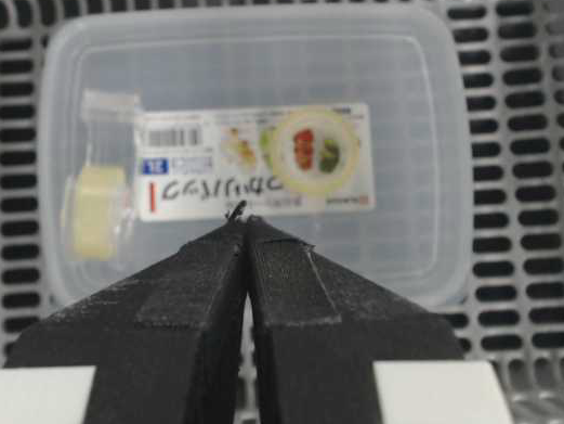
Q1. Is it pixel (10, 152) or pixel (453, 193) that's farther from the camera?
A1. Pixel (10, 152), I'd say.

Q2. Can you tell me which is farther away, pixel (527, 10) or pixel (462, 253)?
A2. That would be pixel (527, 10).

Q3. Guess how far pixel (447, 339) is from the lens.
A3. Roughly 9.3 centimetres.

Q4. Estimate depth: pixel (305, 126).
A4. Looks like 34.0 centimetres.

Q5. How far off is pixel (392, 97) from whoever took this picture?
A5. The depth is 34.3 centimetres.

